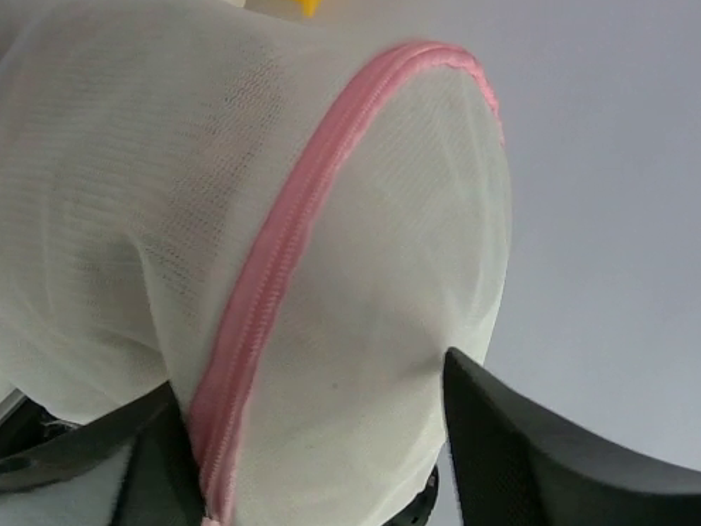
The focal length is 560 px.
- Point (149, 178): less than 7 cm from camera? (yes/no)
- no
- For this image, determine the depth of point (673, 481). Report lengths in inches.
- It's 2.5 in away.
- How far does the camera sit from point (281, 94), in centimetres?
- Approximately 11.1 cm.
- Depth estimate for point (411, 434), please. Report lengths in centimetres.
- 14.3 cm, roughly.
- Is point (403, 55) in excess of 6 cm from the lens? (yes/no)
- yes
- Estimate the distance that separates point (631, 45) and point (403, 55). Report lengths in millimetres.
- Just about 679 mm.
